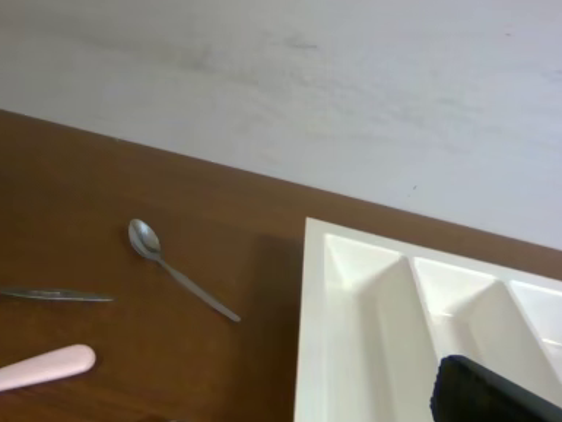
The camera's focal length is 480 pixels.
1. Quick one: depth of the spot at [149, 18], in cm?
approx. 56 centimetres
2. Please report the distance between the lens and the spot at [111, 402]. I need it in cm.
approx. 28 centimetres
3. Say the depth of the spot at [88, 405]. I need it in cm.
approx. 27 centimetres
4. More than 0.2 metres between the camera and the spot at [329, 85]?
yes
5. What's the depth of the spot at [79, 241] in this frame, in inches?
approx. 16 inches
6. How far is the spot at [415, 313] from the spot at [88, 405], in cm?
approx. 24 centimetres
